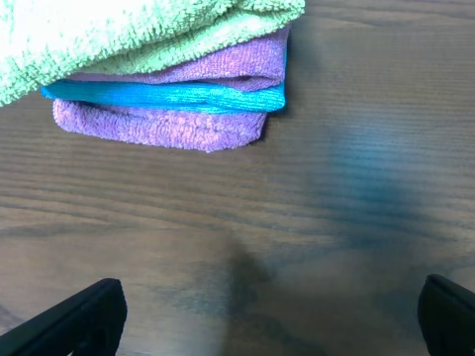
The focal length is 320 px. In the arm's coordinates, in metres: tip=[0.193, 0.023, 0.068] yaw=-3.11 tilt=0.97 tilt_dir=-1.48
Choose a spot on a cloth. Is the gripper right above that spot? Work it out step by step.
Cloth: at (95, 40)
Where the gripper would land: (275, 320)
Gap right in the picture ≈ -0.073 m
Gap up in the picture ≈ 0.102 m
Picture right, in the arm's axes = (cos(yaw), sin(yaw)) = (cos(-3.11), sin(-3.11)) = (-1.000, -0.032)
Picture up, in the arm's axes = (-sin(yaw), cos(yaw)) = (0.032, -1.000)
Move = gap right × picture right + gap up × picture up = -0.073 × (-1.000, -0.032) + 0.102 × (0.032, -1.000) = (0.076, -0.100) m
Target = tip + move = (0.193, 0.023) + (0.076, -0.100) = (0.269, -0.077) m
Distance to move = √(0.076² + (-0.100)²) = 0.126 m
Lined up (within 0.02 m)? 0.126 ≥ 0.02, so no
